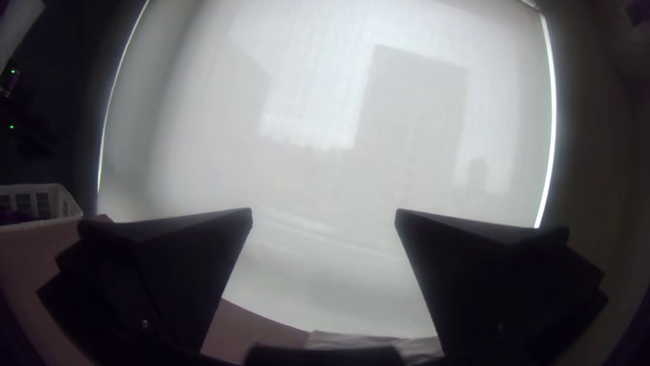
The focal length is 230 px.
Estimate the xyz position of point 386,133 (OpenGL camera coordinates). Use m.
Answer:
(0.159, 0.056, -0.589)

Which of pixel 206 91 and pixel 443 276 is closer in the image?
pixel 443 276

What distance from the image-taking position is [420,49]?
585mm

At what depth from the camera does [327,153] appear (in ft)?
2.00

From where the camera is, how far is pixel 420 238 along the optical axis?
3.15 inches

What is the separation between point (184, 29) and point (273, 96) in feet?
1.83

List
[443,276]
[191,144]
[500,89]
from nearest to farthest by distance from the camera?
[443,276]
[500,89]
[191,144]

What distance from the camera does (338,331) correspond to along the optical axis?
56.2cm

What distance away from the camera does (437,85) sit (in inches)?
22.55

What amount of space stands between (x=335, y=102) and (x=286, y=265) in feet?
1.56

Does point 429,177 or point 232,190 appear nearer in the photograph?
point 429,177

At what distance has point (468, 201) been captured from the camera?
541 mm

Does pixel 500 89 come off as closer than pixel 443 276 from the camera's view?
No

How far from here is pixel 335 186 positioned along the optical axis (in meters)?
0.60

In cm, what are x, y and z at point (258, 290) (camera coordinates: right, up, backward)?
(-20.5, -41.1, -60.2)

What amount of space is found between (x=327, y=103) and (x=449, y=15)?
50.2 centimetres

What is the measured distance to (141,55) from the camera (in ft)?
2.51

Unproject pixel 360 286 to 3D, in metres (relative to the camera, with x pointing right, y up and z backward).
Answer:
(0.097, -0.366, -0.572)

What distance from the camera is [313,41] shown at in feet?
2.08

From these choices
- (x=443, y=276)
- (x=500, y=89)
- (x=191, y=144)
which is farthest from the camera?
(x=191, y=144)

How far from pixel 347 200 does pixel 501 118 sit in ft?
1.68

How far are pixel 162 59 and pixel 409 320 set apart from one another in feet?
4.29

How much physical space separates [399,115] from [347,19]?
1.106 feet
